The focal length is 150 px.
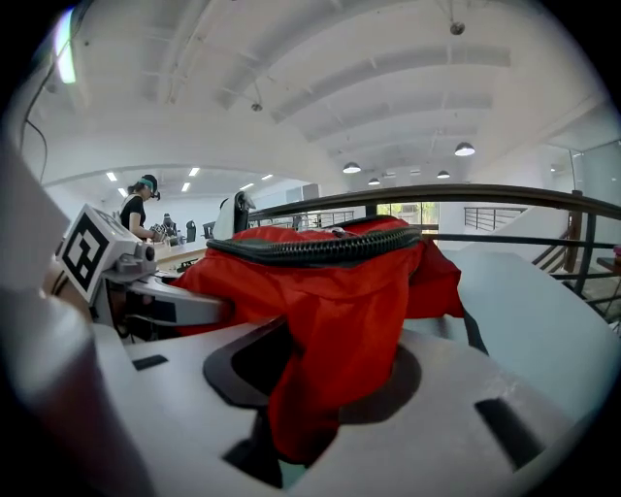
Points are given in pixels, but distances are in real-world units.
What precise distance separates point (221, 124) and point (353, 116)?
11.165 feet

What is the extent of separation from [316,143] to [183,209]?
6.675m

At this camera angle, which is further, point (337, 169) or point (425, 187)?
point (337, 169)

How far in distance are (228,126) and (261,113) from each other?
1028mm

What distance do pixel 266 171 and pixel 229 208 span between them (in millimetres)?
3176

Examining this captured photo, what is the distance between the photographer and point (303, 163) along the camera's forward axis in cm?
449.4

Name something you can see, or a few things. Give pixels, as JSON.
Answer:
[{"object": "backpack", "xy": [341, 291]}]

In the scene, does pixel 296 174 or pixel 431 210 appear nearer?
pixel 296 174

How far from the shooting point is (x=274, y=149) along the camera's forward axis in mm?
3541

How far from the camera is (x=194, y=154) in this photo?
84.49 inches

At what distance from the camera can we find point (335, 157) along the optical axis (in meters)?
5.504

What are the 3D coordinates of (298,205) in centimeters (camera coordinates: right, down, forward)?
(-9.0, -27.7, 99.6)

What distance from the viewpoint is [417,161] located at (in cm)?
477.0

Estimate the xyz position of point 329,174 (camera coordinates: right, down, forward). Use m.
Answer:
(0.753, -2.958, 5.750)

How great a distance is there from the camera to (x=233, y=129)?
8.425 feet

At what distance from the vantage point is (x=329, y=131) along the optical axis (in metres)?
3.939

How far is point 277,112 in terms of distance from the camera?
9.699 ft

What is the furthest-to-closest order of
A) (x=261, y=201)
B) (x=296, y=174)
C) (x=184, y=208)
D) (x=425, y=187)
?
(x=261, y=201) → (x=184, y=208) → (x=296, y=174) → (x=425, y=187)
